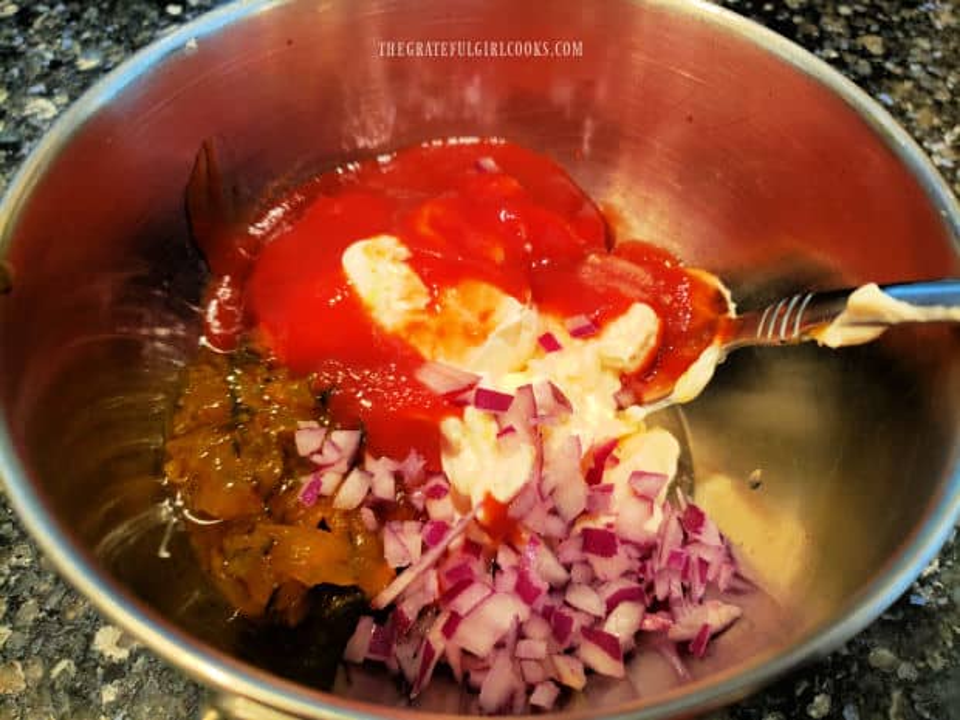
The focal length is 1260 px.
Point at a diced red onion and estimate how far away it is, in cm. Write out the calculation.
Location: (488, 623)
Edge pixels: (460, 646), (517, 600)
Apparent size = √((517 - 460)² + (646 - 600)²) = 73 px
Physical size ≈ 1.2 cm
Depth = focal length × physical size / apparent size = 1260 × 1.2 / 73 = 20.7 cm
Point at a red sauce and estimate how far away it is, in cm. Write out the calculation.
Location: (449, 248)
Edge pixels: (212, 294), (709, 285)
Apparent size = √((709 - 212)² + (294 - 285)²) = 497 px
Physical size ≈ 9.8 cm
Depth = focal length × physical size / apparent size = 1260 × 9.8 / 497 = 24.8 cm
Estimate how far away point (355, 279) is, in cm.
24.0
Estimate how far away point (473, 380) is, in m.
0.233
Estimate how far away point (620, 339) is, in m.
0.242
